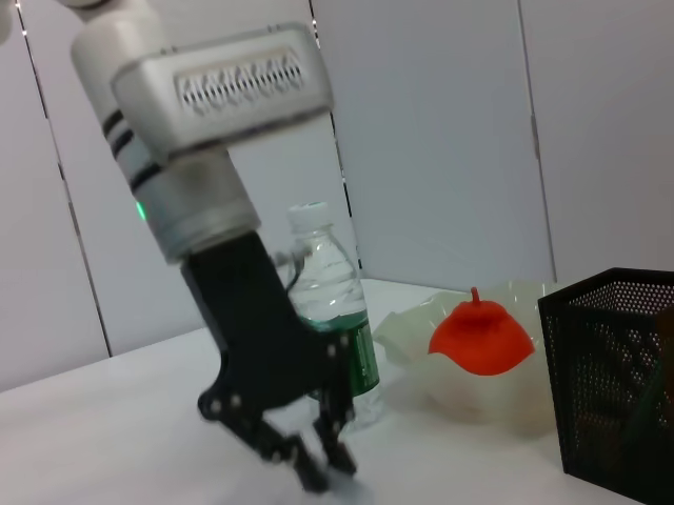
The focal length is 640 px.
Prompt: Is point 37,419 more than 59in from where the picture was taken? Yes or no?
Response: No

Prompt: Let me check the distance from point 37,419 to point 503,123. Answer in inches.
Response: Around 23.5in

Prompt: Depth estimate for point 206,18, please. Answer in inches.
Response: Around 36.3in

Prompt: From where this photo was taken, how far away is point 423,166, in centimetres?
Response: Around 86.1cm

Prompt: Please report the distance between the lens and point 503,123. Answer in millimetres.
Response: Around 721mm

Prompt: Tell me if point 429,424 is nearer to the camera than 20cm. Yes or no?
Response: No

